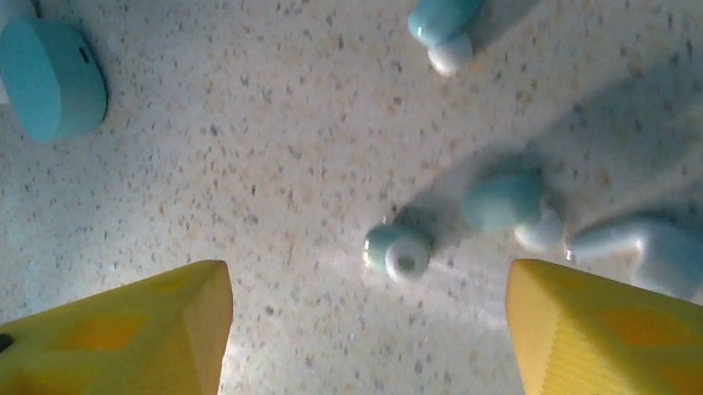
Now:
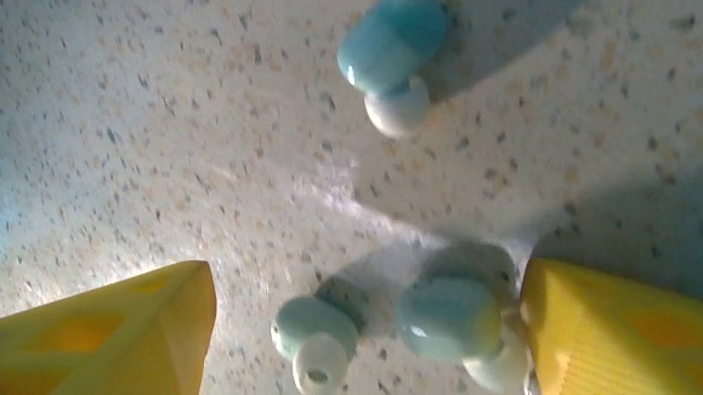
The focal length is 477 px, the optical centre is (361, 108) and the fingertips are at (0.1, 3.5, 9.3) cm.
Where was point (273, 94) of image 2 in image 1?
[354, 69]
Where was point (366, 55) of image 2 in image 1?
[429, 15]
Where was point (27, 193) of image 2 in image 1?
[129, 199]
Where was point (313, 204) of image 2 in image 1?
[388, 149]
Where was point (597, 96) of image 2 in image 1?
[584, 27]
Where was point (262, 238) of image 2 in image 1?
[346, 188]
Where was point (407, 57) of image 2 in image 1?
[456, 16]
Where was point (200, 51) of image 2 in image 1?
[294, 48]
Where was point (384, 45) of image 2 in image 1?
[440, 8]
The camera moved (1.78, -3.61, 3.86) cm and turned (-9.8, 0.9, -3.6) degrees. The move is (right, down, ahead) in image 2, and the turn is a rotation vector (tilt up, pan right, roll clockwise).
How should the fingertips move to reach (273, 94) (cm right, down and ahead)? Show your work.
Match in image 1: (354, 69)
Lens distortion: small
Without the rotation = (354, 69) rotated by (9.8, -0.9, 3.6) degrees = (351, -16)
Disparity in y = -16 - 94 = -110 px
Pixels from centre = -16 - 108 = -124 px
Depth = (focal length * move down - pixels from centre * move ahead) / disparity = (477 * (-3.61) - (-124) * 3.86) / (-110) = (-1721.97 - (-478.64)) / (-110) = -1243.33 / (-110) = 11.3 cm
Right of the camera = (x - centre x) * depth / focal length = (273 - 361) * 11.3 / 477 = -2.1 cm
Down from the camera = (y - centre y) * depth / focal length = (94 - 108) * 11.3 / 477 = -0.3 cm
Offset = (right, down, depth) - fingertips = (-2.1, -0.3, 11.3) - (0.1, 3.5, 9.3) = (-2.2, -3.8, 2.0) cm
Between the fingers? no
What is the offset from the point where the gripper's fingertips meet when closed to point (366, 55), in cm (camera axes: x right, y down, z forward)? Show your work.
Match in image 1: (429, 15)
Lens distortion: small
Without the rotation = (429, 15) rotated by (9.8, -0.9, 3.6) degrees = (433, -69)
Disparity in y = -69 - 55 = -124 px
Pixels from centre = -69 - 108 = -177 px
Depth = (focal length * move down - pixels from centre * move ahead) / disparity = (477 * (-3.61) - (-177) * 3.86) / (-124) = (-1721.97 - (-683.22)) / (-124) = -1038.75 / (-124) = 8.4 cm
Right of the camera = (x - centre x) * depth / focal length = (366 - 361) * 8.4 / 477 = 0.1 cm
Down from the camera = (y - centre y) * depth / focal length = (55 - 108) * 8.4 / 477 = -0.9 cm
Offset = (right, down, depth) - fingertips = (0.1, -0.9, 8.4) - (0.1, 3.5, 9.3) = (0.0, -4.4, -0.9) cm
Between the fingers? no
